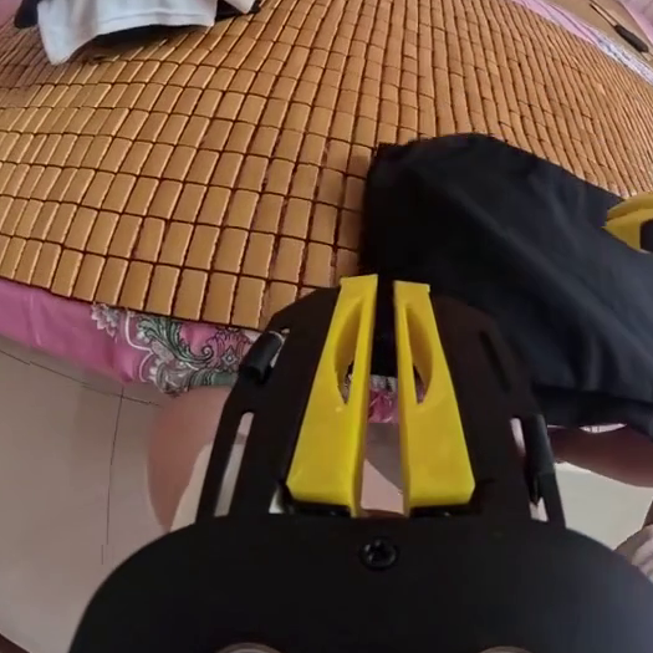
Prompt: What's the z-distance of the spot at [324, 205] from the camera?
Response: 12.1 inches.

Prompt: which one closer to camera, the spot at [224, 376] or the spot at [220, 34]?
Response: The spot at [224, 376].

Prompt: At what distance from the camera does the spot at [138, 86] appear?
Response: 12.4 inches.

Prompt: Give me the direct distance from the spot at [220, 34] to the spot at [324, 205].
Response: 12.3 inches.

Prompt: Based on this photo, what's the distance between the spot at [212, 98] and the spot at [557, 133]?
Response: 19.6 inches.

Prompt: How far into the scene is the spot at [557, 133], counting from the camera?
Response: 16.0 inches.

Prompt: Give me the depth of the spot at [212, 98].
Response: 12.7 inches.

